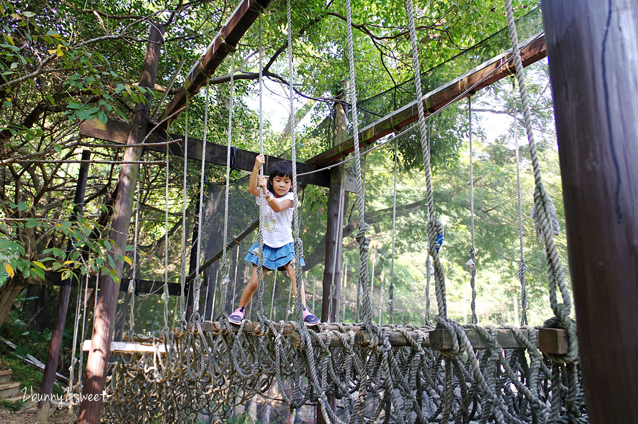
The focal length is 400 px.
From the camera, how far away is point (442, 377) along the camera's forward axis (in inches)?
79.4

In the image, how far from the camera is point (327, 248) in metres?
3.46

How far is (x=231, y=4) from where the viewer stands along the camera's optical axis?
310 cm

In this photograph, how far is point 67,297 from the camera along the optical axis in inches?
176

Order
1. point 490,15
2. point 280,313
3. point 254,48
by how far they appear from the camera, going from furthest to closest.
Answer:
point 280,313, point 254,48, point 490,15

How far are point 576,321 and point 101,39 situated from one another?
2143 millimetres

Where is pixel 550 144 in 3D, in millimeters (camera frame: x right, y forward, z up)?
(4093, 7105, 1197)

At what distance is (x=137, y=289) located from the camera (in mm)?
4691

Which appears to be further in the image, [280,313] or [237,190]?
[280,313]

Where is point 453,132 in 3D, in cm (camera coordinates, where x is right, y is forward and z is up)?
(136, 407, 80)

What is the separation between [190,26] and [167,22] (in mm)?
775

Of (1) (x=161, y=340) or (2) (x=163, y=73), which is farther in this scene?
(2) (x=163, y=73)

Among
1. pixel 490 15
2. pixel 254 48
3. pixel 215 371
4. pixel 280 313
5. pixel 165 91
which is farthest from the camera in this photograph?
pixel 280 313

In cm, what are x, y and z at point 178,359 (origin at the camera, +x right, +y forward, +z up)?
(-79, 227, -84)

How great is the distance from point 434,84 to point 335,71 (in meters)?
0.94

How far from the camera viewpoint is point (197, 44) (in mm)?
4242

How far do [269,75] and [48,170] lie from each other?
4.38 m

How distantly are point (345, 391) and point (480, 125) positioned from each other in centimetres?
749

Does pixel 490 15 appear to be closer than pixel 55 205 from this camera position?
Yes

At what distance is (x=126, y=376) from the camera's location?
327 centimetres

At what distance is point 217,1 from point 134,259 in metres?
2.37

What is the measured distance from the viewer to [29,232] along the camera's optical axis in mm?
3799

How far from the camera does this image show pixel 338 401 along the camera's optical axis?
4629 mm
